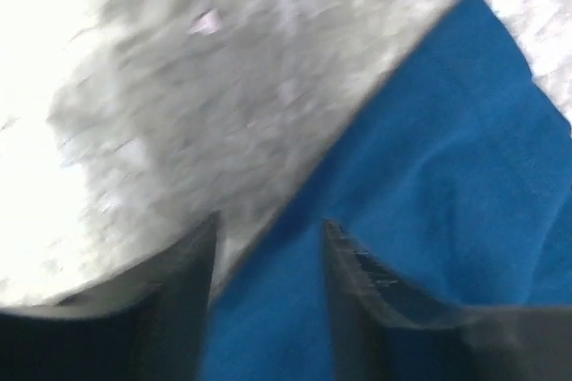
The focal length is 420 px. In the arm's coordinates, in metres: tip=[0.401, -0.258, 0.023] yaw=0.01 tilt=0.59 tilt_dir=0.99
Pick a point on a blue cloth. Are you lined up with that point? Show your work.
Blue cloth: pixel (451, 175)
Where the gripper would land: (261, 213)
Offset right in the picture: about 0.082 m
Offset up in the picture: about 0.007 m
Picture right, in the arm's axes = (cos(yaw), sin(yaw)) = (cos(0.01), sin(0.01)) = (1.000, 0.010)
Picture up, in the arm's axes = (-sin(yaw), cos(yaw)) = (-0.010, 1.000)
Move = offset right * picture right + offset up * picture up = 0.082 * (1.000, 0.010) + 0.007 * (-0.010, 1.000) = (0.082, 0.008) m
Target = tip + move = (0.401, -0.258) + (0.082, 0.008) = (0.483, -0.250) m
Length of the move = sqrt(0.082^2 + 0.008^2) = 0.082 m
Lined up (within 0.02 m)? 0.082 >= 0.02, so no
